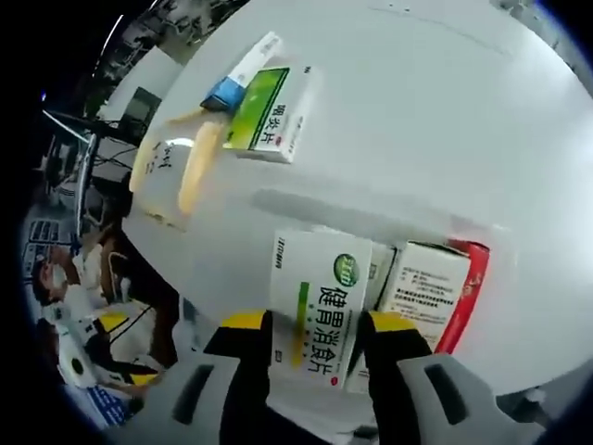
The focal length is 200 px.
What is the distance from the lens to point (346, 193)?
0.571 feet

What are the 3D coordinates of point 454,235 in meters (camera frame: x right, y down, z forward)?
(0.125, 0.009, 0.147)

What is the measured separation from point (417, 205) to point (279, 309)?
140mm

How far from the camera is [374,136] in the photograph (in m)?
0.170

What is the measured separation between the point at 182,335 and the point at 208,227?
36.4cm

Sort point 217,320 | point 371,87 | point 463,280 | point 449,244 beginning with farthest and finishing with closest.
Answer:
1. point 217,320
2. point 371,87
3. point 449,244
4. point 463,280

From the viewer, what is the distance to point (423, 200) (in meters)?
0.156

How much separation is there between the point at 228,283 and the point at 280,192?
0.386ft

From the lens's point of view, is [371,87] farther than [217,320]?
No

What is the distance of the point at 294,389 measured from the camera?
257 millimetres

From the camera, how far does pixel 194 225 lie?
0.218m

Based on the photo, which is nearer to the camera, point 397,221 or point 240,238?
point 397,221

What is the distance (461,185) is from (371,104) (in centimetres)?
12.3

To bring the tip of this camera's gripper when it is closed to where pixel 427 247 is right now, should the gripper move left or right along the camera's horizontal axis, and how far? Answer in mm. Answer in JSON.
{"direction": "right", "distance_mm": 58}

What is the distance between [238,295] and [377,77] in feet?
0.970

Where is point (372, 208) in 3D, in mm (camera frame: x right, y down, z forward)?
(50, -16, 167)

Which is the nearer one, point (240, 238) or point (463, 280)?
point (463, 280)

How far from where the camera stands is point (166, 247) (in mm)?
236

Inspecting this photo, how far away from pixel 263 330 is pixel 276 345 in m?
0.038

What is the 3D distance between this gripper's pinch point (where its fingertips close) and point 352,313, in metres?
0.027

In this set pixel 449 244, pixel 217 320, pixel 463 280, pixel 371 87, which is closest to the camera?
pixel 463 280

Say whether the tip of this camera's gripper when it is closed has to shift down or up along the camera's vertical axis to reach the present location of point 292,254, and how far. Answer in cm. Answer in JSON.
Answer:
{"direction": "up", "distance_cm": 3.9}

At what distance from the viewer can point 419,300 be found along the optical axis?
0.106m

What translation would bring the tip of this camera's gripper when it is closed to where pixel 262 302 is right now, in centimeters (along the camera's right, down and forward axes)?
(-6.7, 2.5, 6.1)

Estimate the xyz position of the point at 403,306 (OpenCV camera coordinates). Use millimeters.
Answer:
(55, 51, 108)

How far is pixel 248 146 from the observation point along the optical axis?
0.174 meters

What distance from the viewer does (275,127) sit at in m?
0.169
